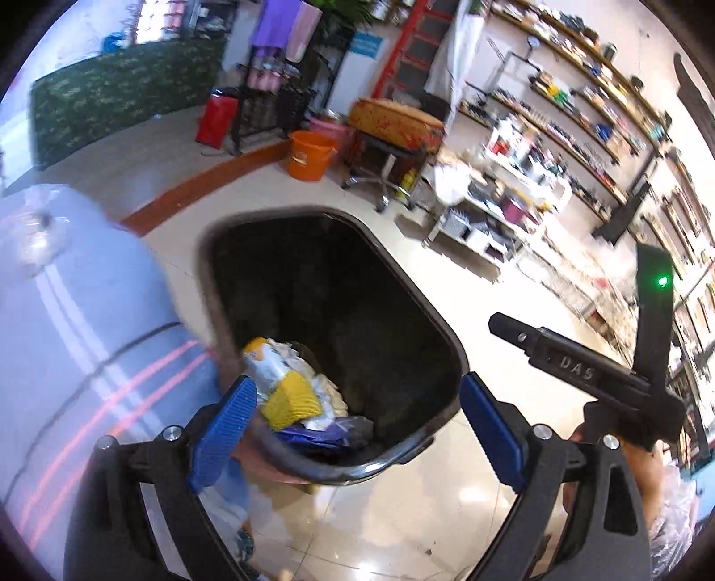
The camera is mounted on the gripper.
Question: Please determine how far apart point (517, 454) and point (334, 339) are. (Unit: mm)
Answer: 395 mm

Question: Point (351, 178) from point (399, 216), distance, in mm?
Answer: 411 mm

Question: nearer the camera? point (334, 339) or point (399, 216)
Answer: point (334, 339)

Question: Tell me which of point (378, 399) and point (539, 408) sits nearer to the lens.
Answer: point (378, 399)

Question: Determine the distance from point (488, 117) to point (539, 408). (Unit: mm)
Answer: 1878 mm

